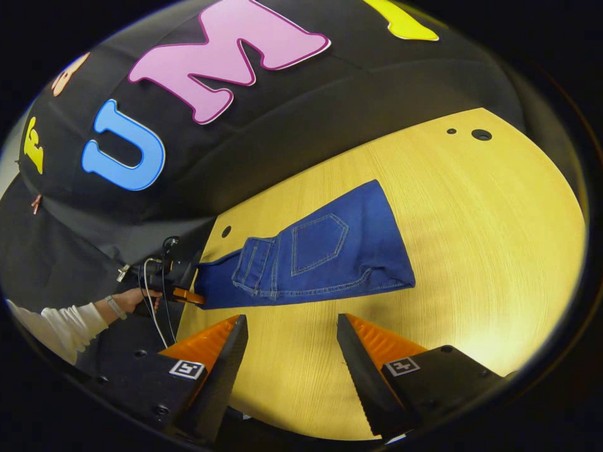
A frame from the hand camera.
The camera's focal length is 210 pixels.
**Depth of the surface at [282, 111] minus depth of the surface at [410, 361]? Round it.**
about 32 cm

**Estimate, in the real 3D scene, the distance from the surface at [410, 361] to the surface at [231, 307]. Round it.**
about 50 cm

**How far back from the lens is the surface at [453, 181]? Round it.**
about 30 cm

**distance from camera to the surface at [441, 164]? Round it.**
about 33 cm

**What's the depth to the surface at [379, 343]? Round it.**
about 10 cm

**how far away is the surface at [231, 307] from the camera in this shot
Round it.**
about 47 cm

